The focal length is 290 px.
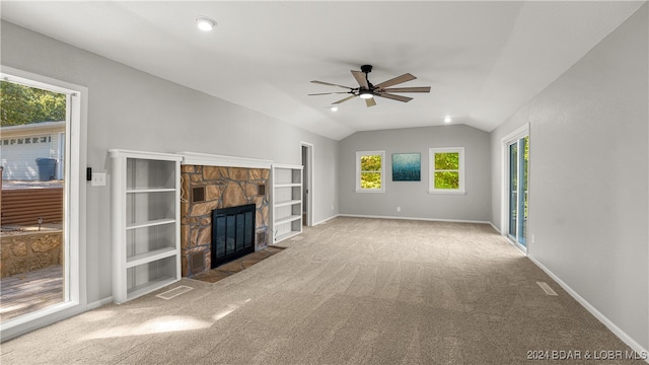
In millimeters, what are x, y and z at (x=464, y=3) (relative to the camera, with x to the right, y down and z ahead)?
(1084, -1381, 2266)

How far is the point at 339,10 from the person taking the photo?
2354 millimetres

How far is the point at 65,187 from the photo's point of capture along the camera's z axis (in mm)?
2748

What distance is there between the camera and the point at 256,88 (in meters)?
4.37

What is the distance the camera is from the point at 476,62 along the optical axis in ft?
11.5

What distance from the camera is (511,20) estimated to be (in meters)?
2.54

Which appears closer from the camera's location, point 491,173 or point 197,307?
point 197,307

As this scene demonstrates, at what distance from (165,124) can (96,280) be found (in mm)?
1866

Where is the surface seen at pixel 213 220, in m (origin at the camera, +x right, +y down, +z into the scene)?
(-1.56, 0.53, 4.12)

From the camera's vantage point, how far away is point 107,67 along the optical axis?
3.02 metres

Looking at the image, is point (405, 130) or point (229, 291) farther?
point (405, 130)

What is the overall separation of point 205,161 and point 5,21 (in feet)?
7.00

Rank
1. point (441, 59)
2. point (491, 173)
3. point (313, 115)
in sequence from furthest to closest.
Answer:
point (491, 173)
point (313, 115)
point (441, 59)

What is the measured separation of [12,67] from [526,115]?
607 centimetres

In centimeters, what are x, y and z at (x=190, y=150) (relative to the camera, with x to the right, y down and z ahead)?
(-183, -43, 400)

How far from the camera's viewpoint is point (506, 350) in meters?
2.16

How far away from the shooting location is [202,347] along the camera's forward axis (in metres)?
2.20

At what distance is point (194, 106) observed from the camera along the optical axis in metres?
4.06

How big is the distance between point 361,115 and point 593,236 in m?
4.74

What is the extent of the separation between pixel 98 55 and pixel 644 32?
4.58 metres

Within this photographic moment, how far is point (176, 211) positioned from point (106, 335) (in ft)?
4.93

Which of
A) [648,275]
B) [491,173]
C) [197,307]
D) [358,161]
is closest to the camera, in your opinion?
[648,275]

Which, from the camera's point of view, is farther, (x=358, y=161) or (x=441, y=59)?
(x=358, y=161)
